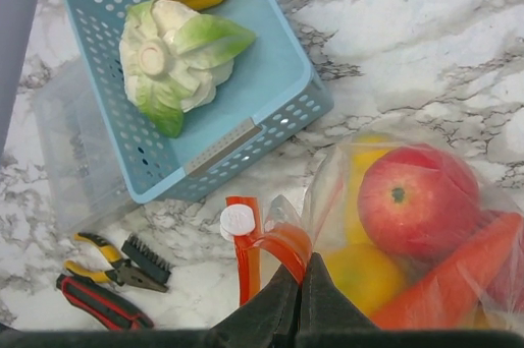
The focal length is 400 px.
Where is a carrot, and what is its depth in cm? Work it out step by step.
Pixel: (442, 298)
Endpoints: (442, 262), (475, 303)
Size in the image = √((475 - 442)² + (303 - 262)²) = 53 px
Physical size ≈ 3.2 cm
Distance from the camera = focal length × physical size / size in the image = 400 × 3.2 / 53 = 24.2 cm
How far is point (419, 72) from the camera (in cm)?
37.0
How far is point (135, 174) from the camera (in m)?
0.390
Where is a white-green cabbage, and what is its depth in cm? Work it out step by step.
Pixel: (177, 50)
Endpoints: (136, 106), (198, 14)
Size in the image = √((198 - 136)² + (106 - 14)²) = 111 px
Physical size ≈ 11.4 cm
Distance from the camera = focal length × physical size / size in the image = 400 × 11.4 / 111 = 41.1 cm
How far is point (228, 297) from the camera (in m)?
0.421
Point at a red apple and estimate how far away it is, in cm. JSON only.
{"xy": [419, 192], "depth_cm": 25.1}
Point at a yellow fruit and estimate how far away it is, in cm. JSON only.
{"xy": [363, 273], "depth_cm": 25.9}
